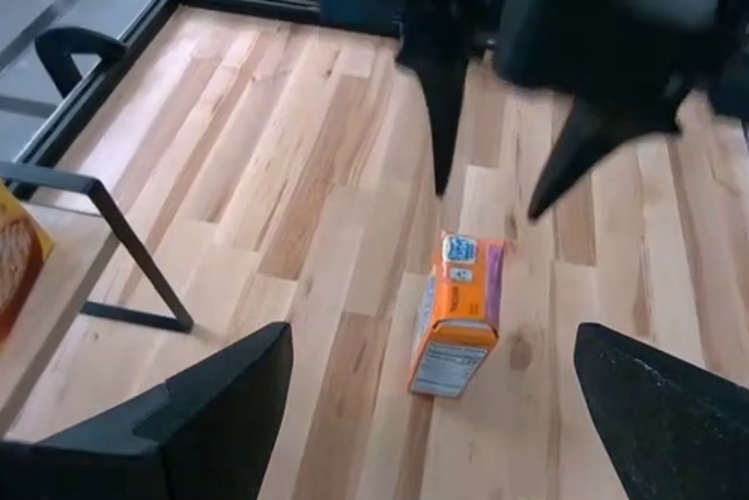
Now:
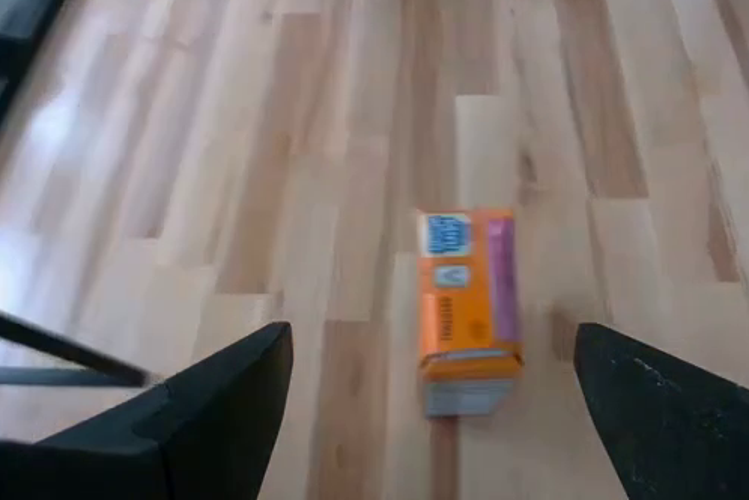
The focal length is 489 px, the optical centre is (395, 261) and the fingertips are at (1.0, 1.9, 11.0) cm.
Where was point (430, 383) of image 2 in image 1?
[431, 344]
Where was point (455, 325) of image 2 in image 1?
[459, 303]
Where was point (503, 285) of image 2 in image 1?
[493, 286]
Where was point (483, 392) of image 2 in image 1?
[464, 363]
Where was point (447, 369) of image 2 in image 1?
[448, 332]
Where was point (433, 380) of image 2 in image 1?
[435, 340]
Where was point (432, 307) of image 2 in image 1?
[445, 291]
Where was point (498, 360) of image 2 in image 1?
[484, 332]
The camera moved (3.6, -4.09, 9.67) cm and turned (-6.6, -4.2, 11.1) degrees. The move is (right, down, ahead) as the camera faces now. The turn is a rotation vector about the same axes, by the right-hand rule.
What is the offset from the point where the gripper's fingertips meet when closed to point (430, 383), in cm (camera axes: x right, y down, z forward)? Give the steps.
Same point in image 1: (431, 344)
Lens distortion: small
Corrected for the turn = (431, 344) rotated by (6.6, 4.2, -11.1) degrees = (476, 276)
Shift in y = 276 − 383 = -107 px
Pixels from centre = 276 − 261 = 15 px
Depth = (focal length × move down − pixels from centre × move ahead) ÷ shift = (489 × (-4.09) − 15 × 9.67) ÷ (-107) = (-2000.01 − 145.05) ÷ (-107) = -2145.06 ÷ (-107) = 20.0 cm
Right of the camera = (x − centre x) × depth ÷ focal length = (430 − 395) × 20.0 ÷ 489 = 1.4 cm
Down from the camera = (y − centre y) × depth ÷ focal length = (383 − 261) × 20.0 ÷ 489 = 5.0 cm
From the fingertips = (right, down, depth) − fingertips = (1.4, 5.0, 20.0) − (1.0, 1.9, 11.0) = (0.4, 3.1, 9.0) cm
If I closed now, would that point be between the fingertips? no
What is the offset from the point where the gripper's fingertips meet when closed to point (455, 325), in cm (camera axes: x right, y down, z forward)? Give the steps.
Same point in image 1: (459, 303)
Lens distortion: small
Corrected for the turn = (459, 303) rotated by (6.6, 4.2, -11.1) degrees = (497, 230)
Shift in y = 230 − 325 = -95 px
Pixels from centre = 230 − 261 = -31 px
Depth = (focal length × move down − pixels from centre × move ahead) ÷ shift = (489 × (-4.09) − (-31) × 9.67) ÷ (-95) = (-2000.01 − (-299.77)) ÷ (-95) = -1700.24 ÷ (-95) = 17.9 cm
Right of the camera = (x − centre x) × depth ÷ focal length = (455 − 395) × 17.9 ÷ 489 = 2.2 cm
Down from the camera = (y − centre y) × depth ÷ focal length = (325 − 261) × 17.9 ÷ 489 = 2.3 cm
From the fingertips = (right, down, depth) − fingertips = (2.2, 2.3, 17.9) − (1.0, 1.9, 11.0) = (1.2, 0.4, 6.9) cm
If I closed now, would that point be between the fingertips? no
